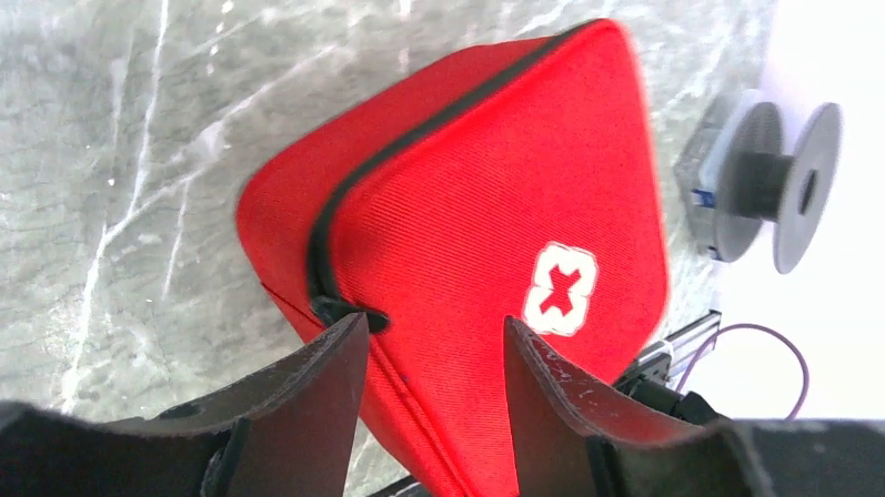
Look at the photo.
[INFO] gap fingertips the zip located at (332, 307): 6 cm
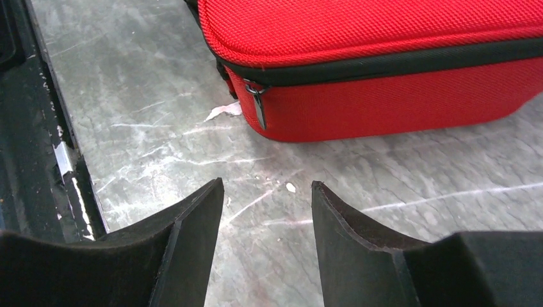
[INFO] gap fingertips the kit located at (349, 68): 7 cm
